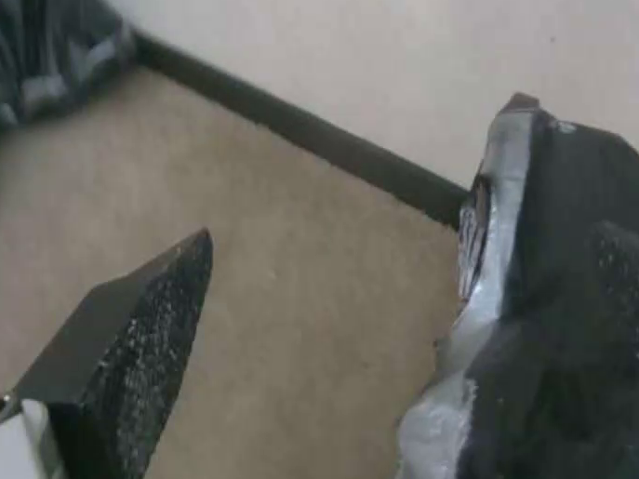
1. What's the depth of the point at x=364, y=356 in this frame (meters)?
It's 0.530 meters away.
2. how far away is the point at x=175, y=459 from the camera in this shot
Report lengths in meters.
Roughly 0.482 meters.
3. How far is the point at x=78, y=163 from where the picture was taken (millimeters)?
Depth: 704 millimeters.
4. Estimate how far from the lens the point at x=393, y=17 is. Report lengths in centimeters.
Its depth is about 49.6 centimeters.
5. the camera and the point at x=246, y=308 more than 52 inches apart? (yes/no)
no
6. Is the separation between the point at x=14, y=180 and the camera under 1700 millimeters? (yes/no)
yes
